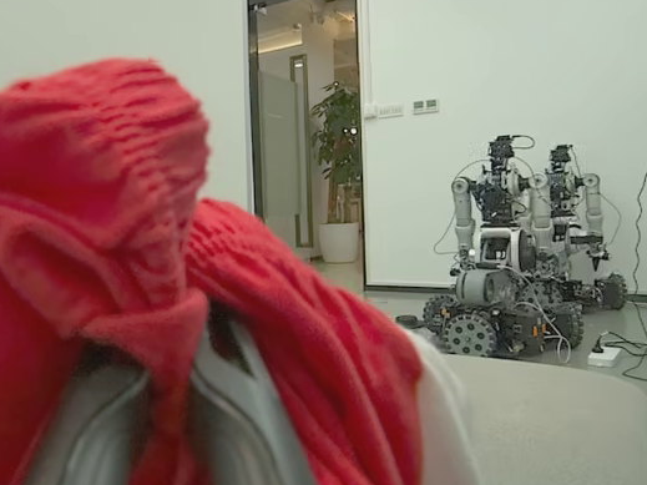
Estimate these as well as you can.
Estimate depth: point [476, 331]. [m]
approximately 2.785 m
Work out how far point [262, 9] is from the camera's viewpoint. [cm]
approximately 485.2 cm
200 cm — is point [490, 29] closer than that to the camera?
no
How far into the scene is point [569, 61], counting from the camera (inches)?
approximately 153.6 in
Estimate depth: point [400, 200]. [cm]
approximately 436.3 cm
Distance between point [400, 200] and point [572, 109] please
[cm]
approximately 108.1 cm
